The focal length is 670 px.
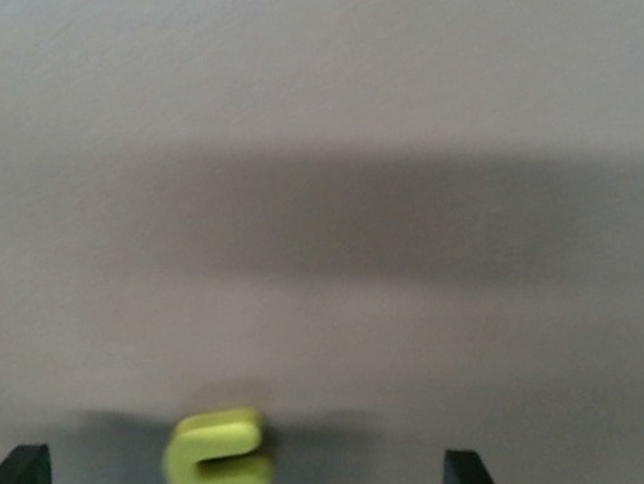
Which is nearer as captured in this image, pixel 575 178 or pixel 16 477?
pixel 16 477

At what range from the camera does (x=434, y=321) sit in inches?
6.40

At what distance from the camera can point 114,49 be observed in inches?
5.65

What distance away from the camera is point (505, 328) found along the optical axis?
0.538ft

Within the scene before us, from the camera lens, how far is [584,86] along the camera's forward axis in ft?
0.492

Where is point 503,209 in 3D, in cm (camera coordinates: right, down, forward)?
(4.2, -0.8, 15.6)

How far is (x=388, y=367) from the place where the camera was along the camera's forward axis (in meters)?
0.165

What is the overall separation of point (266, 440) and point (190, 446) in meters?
0.020

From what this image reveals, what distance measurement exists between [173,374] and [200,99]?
67 millimetres

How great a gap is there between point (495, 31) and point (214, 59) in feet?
0.203

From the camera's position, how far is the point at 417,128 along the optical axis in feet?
0.495

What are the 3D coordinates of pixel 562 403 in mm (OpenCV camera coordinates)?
(60, 41, 170)

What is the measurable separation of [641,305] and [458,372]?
0.047 meters

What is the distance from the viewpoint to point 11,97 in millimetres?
145

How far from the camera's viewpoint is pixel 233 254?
0.156m

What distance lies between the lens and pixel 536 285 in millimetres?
162

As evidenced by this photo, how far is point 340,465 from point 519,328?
5.7cm

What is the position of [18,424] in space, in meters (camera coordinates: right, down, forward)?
(-0.076, 0.046, 0.165)

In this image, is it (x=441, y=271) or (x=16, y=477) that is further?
(x=441, y=271)

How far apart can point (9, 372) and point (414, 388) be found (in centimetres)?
10.0

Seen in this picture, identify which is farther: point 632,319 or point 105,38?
point 632,319
